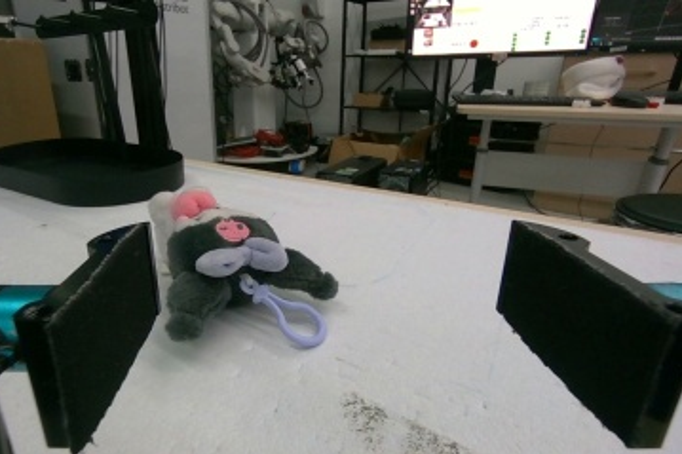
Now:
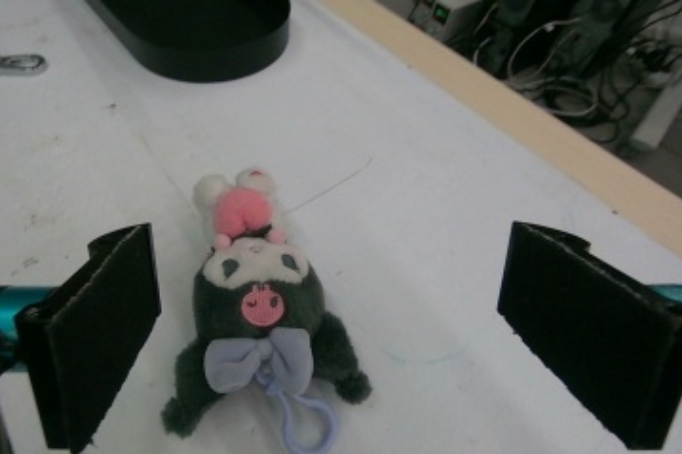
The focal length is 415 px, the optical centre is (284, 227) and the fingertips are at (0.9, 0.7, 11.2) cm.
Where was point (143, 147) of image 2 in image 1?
[82, 237]
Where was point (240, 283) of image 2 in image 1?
[210, 219]
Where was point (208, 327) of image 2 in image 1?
[193, 252]
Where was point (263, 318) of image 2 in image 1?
[235, 236]
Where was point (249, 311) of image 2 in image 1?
[223, 232]
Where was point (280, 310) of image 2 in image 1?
[246, 231]
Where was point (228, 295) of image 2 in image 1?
[203, 227]
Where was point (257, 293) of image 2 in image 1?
[225, 223]
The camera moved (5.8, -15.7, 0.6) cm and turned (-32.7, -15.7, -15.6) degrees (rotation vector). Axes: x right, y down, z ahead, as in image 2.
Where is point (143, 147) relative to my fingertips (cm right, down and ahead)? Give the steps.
In image 1: (82, 237)
Lens distortion: small
With the camera's turn undone = (82, 237) rotated by (32.7, 15.7, 15.6) degrees = (225, -61)
Shift in y = -61 - 147 = -208 px
Pixels from centre = -61 - 227 = -288 px
Depth = (focal length · move down - pixels from centre · move ahead) / shift = (415 · (-15.7) - (-288) · 0.6) / (-208) = (-6515.5 - (-172.8)) / (-208) = -6342.7 / (-208) = 30.5 cm
Right of the camera = (x - centre x) · depth / focal length = (143 - 284) · 30.5 / 415 = -10.4 cm
Down from the camera = (y - centre y) · depth / focal length = (147 - 227) · 30.5 / 415 = -5.9 cm
From the fingertips = (right, down, depth) - fingertips = (-10.4, -5.9, 30.5) - (0.9, 0.7, 11.2) = (-11.3, -6.6, 19.3) cm
Would closing now pinch that exact spot? no
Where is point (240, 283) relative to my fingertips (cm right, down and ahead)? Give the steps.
In image 1: (210, 219)
Lens distortion: small
With the camera's turn undone = (210, 219) rotated by (32.7, 15.7, 15.6) degrees = (367, -56)
Shift in y = -56 - 283 = -339 px
Pixels from centre = -56 - 227 = -283 px
Depth = (focal length · move down - pixels from centre · move ahead) / shift = (415 · (-15.7) - (-283) · 0.6) / (-339) = (-6515.5 - (-169.8)) / (-339) = -6345.7 / (-339) = 18.7 cm
Right of the camera = (x - centre x) · depth / focal length = (240 - 284) · 18.7 / 415 = -2.0 cm
Down from the camera = (y - centre y) · depth / focal length = (283 - 227) · 18.7 / 415 = 2.5 cm
From the fingertips = (right, down, depth) - fingertips = (-2.0, 2.5, 18.7) - (0.9, 0.7, 11.2) = (-2.9, 1.8, 7.5) cm
Would closing now pinch that exact spot? no
